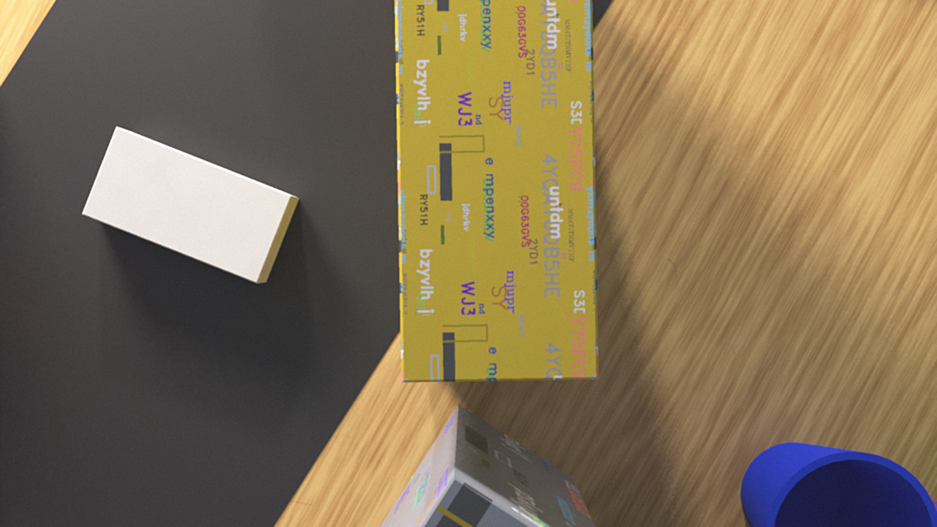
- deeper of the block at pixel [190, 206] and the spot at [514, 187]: block at pixel [190, 206]
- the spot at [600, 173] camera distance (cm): 68.5
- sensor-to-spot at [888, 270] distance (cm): 68.5
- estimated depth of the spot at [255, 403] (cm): 68.6
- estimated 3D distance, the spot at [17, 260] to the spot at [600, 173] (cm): 26.4
